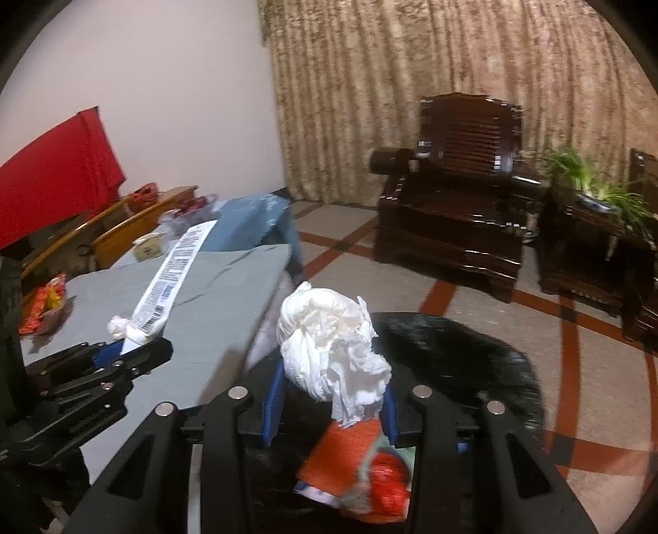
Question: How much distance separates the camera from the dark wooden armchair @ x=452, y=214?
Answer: 103.3cm.

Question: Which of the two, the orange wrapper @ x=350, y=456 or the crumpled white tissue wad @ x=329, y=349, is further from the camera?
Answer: The orange wrapper.

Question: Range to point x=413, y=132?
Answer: 160.6cm.

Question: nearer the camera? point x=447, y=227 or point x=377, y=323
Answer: Point x=377, y=323.

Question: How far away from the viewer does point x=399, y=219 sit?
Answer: 121.0cm.

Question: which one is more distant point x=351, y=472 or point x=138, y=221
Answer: Point x=138, y=221.

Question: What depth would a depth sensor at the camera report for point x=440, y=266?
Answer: 131.1cm.

